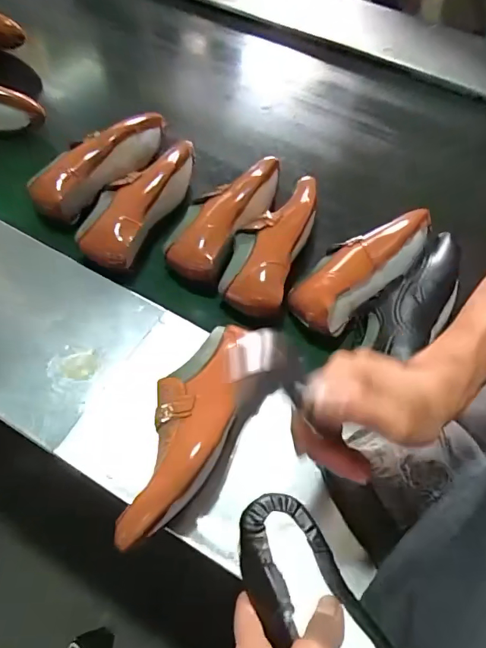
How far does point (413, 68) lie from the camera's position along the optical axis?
0.954 metres

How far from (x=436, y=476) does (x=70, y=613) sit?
3.608 ft

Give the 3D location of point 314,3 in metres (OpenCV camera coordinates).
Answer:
(0.167, -0.746, 1.036)

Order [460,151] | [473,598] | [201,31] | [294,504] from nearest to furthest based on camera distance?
[473,598] < [294,504] < [460,151] < [201,31]

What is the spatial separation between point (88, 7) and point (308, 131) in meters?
0.703

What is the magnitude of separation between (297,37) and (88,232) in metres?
0.722

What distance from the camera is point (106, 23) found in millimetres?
1086

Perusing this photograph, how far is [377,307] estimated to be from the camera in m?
0.598

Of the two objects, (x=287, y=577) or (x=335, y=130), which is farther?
(x=335, y=130)

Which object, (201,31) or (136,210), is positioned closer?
(136,210)

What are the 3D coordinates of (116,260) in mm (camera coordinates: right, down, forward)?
(-180, -90, 634)

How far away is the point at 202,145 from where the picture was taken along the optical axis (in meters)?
0.816

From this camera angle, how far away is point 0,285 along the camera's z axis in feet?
2.014

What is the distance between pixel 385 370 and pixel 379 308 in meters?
0.287

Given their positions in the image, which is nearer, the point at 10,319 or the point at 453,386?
the point at 453,386

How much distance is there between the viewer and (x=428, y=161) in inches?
33.84

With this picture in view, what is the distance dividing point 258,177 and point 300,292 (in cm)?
19.5

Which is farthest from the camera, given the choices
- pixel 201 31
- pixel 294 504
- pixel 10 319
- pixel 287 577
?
pixel 201 31

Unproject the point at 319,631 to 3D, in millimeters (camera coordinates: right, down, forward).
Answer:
(55, 221, 320)

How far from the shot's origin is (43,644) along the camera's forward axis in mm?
1076

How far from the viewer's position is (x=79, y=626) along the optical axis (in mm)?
1118

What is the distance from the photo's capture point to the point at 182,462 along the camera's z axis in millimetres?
432

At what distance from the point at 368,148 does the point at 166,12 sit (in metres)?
0.604
